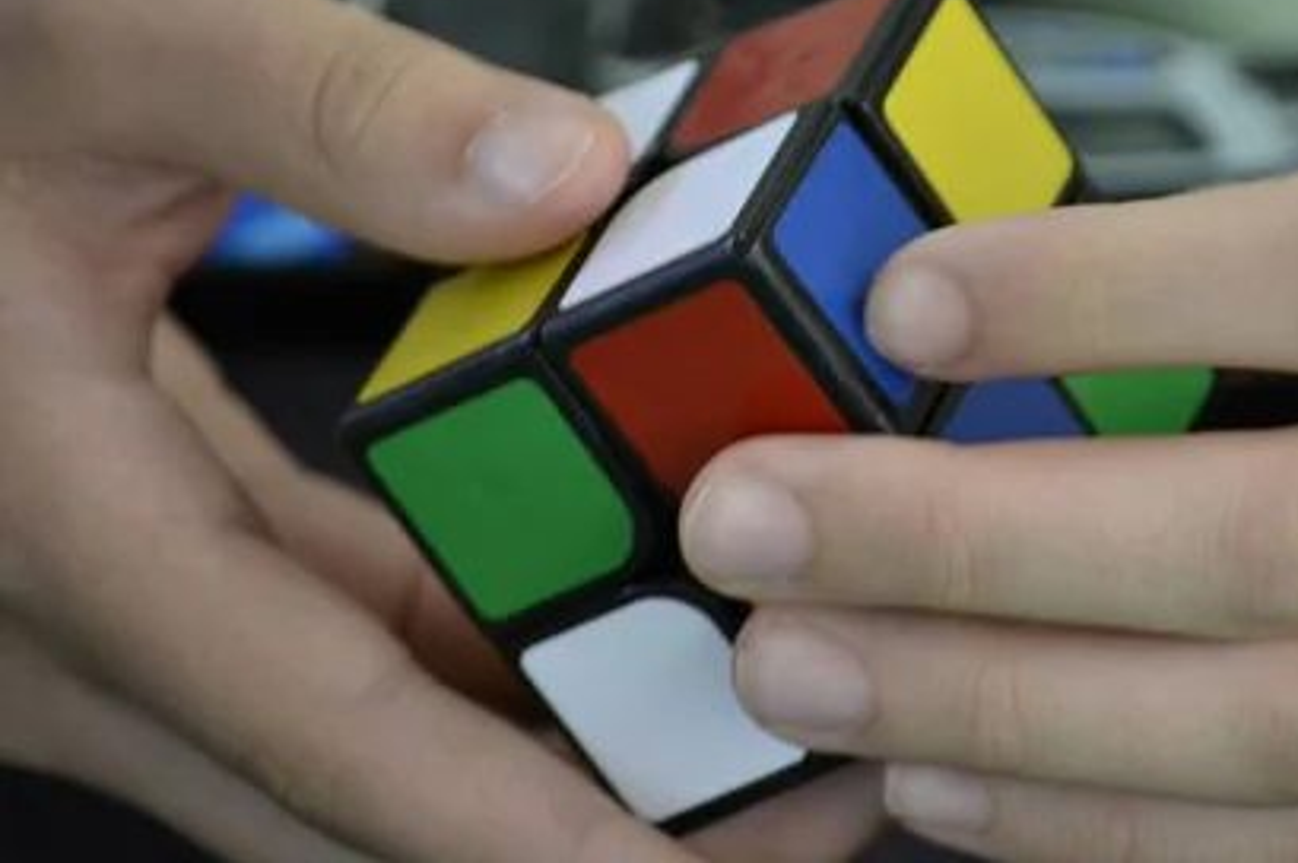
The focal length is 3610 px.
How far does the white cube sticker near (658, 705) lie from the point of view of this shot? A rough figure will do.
34 centimetres
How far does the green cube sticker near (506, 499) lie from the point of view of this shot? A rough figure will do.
34 centimetres
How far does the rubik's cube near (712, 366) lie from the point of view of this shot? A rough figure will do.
33 centimetres
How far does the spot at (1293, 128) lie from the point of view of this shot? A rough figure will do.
45 centimetres
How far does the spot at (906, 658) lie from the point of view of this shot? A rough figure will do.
34 centimetres
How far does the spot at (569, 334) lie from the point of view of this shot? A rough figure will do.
32 centimetres
